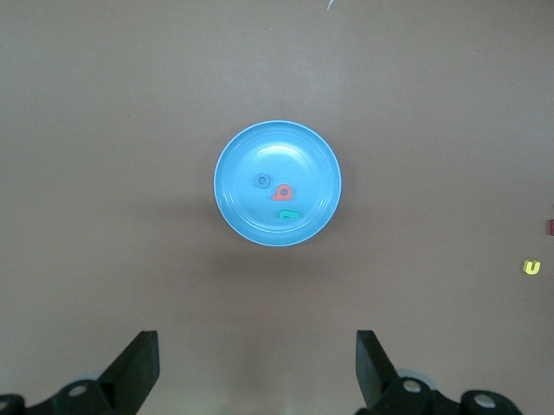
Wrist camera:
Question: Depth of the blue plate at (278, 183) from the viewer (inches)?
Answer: The range from the camera to the blue plate at (278, 183) is 21.2 inches.

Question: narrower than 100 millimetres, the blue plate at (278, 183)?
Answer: Nope

